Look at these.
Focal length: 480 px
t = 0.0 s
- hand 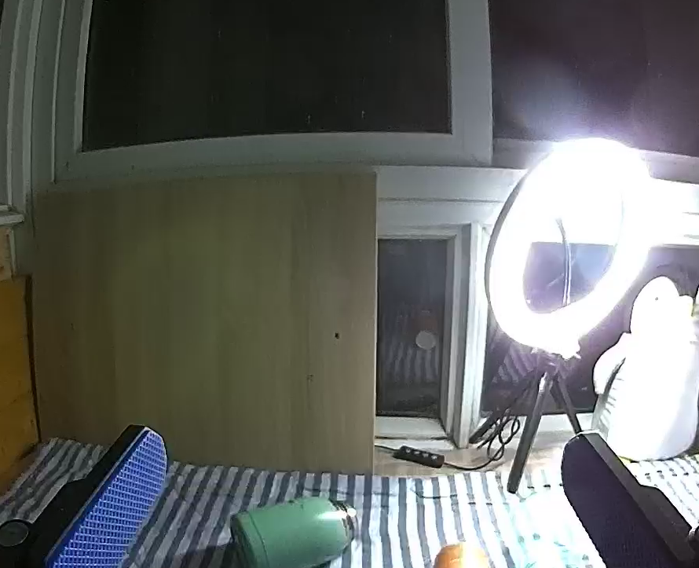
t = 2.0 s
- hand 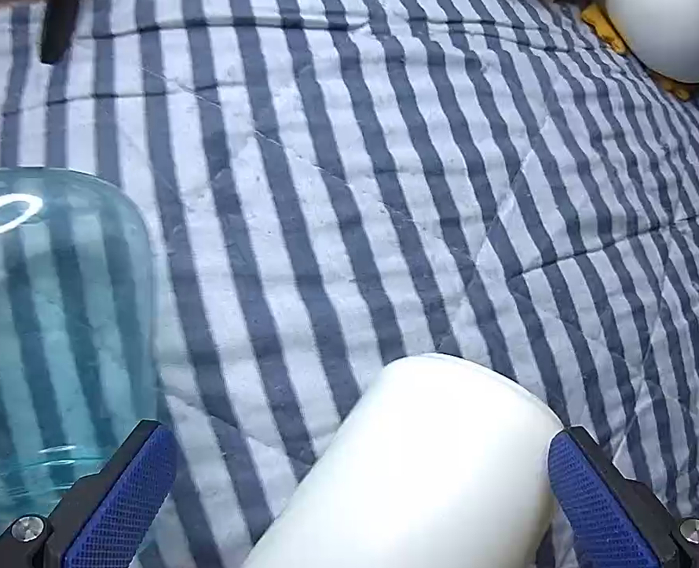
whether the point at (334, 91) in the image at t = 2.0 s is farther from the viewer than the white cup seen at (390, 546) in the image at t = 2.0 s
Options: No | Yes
Yes
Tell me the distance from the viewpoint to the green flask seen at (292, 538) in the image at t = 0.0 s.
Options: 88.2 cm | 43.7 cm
43.7 cm
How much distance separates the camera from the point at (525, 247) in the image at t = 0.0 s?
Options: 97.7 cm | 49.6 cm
49.6 cm
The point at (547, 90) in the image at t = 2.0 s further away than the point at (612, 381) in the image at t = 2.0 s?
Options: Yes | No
Yes
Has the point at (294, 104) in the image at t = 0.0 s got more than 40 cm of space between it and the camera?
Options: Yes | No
Yes
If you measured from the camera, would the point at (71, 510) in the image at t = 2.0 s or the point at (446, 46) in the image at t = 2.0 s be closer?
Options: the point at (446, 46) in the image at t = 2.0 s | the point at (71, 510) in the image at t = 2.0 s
the point at (71, 510) in the image at t = 2.0 s
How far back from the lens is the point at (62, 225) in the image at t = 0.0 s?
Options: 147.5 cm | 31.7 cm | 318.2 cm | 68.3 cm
68.3 cm
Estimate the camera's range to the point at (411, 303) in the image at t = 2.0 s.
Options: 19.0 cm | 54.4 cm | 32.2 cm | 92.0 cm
19.0 cm
